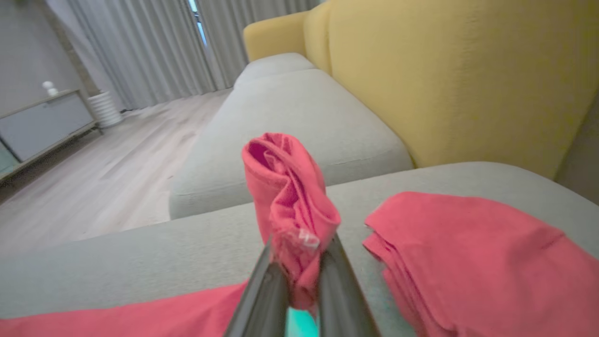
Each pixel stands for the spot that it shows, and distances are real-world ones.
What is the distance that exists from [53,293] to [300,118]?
22.42 inches

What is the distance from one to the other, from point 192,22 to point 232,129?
3140mm

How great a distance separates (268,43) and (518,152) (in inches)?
96.64

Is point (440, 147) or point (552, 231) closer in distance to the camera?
point (552, 231)

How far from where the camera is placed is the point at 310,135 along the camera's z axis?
55.4 cm

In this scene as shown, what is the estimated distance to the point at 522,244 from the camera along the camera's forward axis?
0.544 feet

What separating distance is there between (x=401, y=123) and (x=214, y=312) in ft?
1.77

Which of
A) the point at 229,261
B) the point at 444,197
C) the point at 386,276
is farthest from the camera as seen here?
the point at 229,261

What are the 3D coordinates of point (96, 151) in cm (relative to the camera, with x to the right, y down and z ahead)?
(-182.0, -15.7, 206.0)

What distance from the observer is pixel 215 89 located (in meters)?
3.40

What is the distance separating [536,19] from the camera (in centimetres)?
32.7

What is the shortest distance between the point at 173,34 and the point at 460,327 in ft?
12.61

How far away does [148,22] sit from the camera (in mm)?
2982

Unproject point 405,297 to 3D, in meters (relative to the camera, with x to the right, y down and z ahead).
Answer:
(0.072, 0.087, 0.150)

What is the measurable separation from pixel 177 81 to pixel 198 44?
1.909 feet

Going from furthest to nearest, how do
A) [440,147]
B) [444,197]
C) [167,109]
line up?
[167,109] > [440,147] > [444,197]

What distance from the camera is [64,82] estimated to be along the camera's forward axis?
2502 millimetres

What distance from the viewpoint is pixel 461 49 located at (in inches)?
14.66

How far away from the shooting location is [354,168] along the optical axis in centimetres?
47.7

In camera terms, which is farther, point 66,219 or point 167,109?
point 167,109

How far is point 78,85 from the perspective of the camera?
2669mm

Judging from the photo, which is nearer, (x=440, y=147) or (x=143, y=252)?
(x=143, y=252)

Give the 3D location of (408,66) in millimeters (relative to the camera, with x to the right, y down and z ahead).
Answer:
(231, -217, 505)
